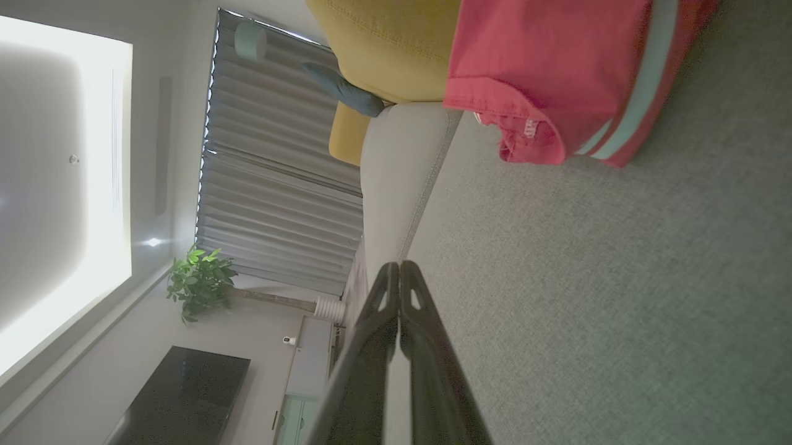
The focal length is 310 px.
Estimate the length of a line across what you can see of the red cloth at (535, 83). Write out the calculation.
True size ≈ 12.3 cm
Opposite edges: (447, 83), (671, 83)
Apparent size = 671 - 447 = 224 px
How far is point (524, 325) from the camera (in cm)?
18.9
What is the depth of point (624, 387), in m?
0.131
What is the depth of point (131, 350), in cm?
268.0
